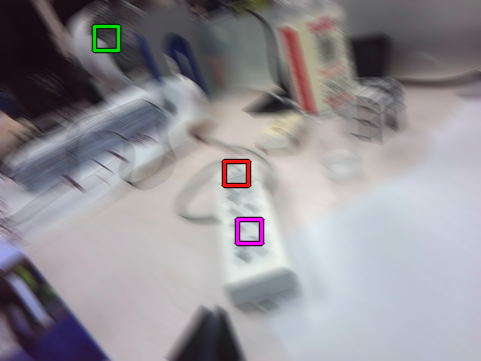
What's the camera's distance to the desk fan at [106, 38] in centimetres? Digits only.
91.0
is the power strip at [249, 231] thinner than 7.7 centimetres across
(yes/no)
Yes.
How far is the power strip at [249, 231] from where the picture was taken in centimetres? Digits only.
31.2
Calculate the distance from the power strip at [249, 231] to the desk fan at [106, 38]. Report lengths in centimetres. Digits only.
81.8
